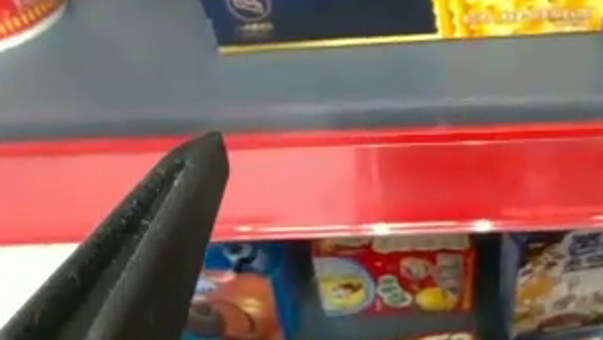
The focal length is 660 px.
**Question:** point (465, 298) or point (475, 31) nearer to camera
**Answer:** The nearer one is point (475, 31).

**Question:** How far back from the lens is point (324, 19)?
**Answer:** Looks like 266 mm.

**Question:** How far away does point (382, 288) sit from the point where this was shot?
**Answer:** That's 605 mm.

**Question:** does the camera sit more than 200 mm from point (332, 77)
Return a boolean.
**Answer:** true

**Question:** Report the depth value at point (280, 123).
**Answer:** Estimated at 250 mm.

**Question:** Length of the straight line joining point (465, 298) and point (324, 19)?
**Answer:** 411 mm or so.

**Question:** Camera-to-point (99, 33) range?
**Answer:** Roughly 302 mm from the viewpoint.

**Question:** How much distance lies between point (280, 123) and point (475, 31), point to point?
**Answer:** That's roughly 89 mm.

